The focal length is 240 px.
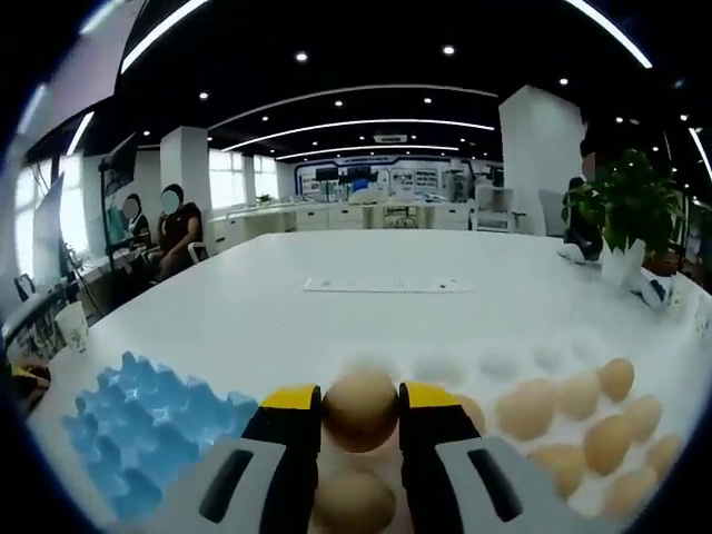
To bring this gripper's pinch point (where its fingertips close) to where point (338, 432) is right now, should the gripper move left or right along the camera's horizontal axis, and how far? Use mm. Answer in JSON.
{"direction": "left", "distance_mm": 21}

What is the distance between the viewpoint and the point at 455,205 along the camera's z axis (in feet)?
7.88

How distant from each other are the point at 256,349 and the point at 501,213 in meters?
2.89

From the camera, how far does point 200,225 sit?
1.70m

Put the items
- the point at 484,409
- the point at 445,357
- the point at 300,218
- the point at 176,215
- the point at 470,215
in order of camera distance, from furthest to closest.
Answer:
the point at 300,218
the point at 470,215
the point at 176,215
the point at 445,357
the point at 484,409

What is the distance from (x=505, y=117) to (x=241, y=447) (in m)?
4.33

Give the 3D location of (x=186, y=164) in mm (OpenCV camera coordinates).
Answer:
(-3003, -1947, 2919)

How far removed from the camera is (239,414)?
12.6 centimetres

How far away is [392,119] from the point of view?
419.1 cm

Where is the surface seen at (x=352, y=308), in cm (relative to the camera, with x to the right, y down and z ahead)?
(-1.0, 4.6, 33.4)

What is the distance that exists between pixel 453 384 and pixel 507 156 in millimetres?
4069

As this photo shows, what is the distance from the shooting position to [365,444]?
9.0cm

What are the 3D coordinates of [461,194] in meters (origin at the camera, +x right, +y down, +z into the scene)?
(1.394, -1.126, 2.881)

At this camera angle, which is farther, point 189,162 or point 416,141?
point 416,141

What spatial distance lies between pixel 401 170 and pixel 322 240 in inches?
187.51

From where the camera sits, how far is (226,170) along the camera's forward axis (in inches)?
184.75

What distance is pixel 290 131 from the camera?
4.52m

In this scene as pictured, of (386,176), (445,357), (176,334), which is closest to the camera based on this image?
(445,357)

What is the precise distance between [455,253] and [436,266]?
0.429ft

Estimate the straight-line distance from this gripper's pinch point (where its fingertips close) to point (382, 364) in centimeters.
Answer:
5.4

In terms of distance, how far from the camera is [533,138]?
207.8 centimetres

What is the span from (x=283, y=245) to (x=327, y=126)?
489.8cm

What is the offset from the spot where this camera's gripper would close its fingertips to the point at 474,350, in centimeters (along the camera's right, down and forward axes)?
(9.0, 1.1, 5.5)

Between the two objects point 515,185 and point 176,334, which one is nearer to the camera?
point 176,334

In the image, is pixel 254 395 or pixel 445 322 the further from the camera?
pixel 445 322

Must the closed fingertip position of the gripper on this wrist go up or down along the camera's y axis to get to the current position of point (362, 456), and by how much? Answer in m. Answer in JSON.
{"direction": "down", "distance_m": 0.042}

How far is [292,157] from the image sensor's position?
5238 mm
